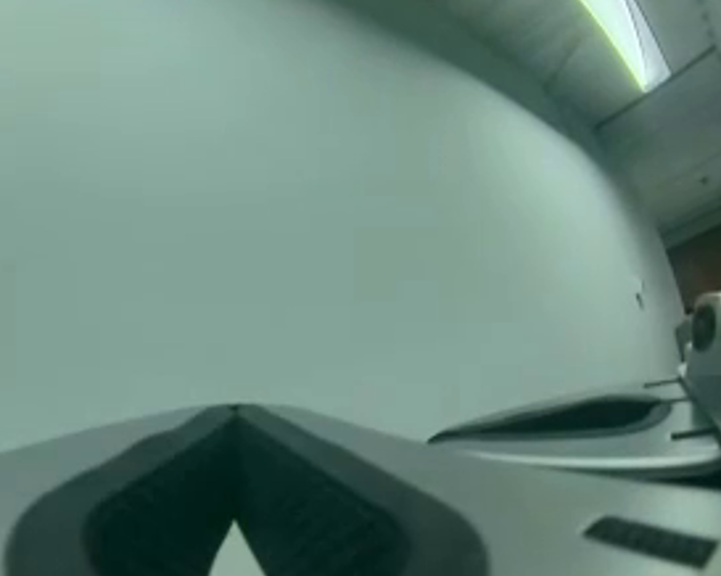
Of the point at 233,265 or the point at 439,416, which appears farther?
the point at 439,416

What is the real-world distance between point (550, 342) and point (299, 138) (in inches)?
34.04

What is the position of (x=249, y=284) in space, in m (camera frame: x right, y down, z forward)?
(-0.140, -0.003, 0.501)

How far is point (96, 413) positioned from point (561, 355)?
1.145 metres

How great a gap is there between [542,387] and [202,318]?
0.875 meters

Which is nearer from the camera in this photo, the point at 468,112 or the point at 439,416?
the point at 439,416

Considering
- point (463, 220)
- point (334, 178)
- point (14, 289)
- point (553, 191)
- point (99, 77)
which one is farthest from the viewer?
point (553, 191)

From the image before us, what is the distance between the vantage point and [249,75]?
598 mm

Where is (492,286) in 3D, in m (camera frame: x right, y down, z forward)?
(0.306, 0.001, 0.961)

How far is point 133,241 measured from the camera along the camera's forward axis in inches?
15.58

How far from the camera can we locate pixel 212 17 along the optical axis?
0.575 metres

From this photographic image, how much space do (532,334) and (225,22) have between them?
39.25 inches

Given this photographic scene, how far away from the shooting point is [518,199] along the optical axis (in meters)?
1.240

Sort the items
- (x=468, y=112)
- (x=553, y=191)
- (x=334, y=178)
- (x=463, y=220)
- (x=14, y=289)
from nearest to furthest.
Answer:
(x=14, y=289) < (x=334, y=178) < (x=463, y=220) < (x=468, y=112) < (x=553, y=191)

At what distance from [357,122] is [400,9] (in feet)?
2.376

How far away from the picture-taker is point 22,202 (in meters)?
0.306

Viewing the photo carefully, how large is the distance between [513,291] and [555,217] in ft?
1.863

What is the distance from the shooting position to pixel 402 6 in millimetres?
1202

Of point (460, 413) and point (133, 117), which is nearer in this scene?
point (133, 117)

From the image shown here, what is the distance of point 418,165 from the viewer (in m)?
0.887

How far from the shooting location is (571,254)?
4.709 ft

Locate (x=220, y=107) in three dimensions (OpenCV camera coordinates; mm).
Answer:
(-202, -275, 535)

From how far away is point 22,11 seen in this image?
320 millimetres
